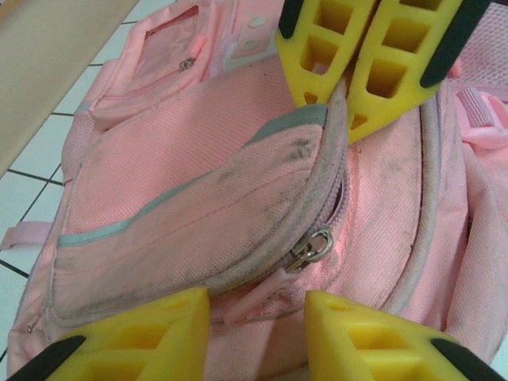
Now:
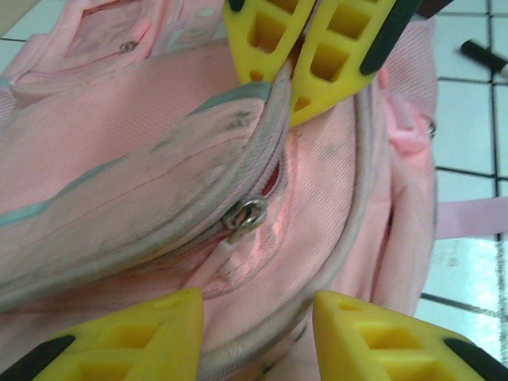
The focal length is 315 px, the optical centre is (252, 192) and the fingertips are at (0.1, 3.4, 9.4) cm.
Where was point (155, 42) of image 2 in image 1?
[211, 57]
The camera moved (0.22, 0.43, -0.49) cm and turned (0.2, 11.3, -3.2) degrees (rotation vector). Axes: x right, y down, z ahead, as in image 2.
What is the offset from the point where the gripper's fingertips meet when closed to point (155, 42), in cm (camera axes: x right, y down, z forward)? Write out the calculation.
In image 1: (211, 57)
Lens distortion: small
Without the rotation = (211, 57) rotated by (-0.2, -11.3, 3.2) degrees = (154, 48)
Parallax in y = 48 - 42 = 6 px, too small to triangulate
Depth by eye ≈ 24.4 cm
Right of the camera = (x - centre x) · depth / focal length = (155 - 252) · 24.4 / 315 = -7.5 cm
Down from the camera = (y - centre y) · depth / focal length = (42 - 192) · 24.4 / 315 = -11.6 cm
From the fingertips = (right, down, depth) - fingertips = (-7.5, -11.6, 24.4) - (0.1, 3.4, 9.4) = (-7.6, -15.0, 15.0) cm
Is that point where the fingertips would close? no
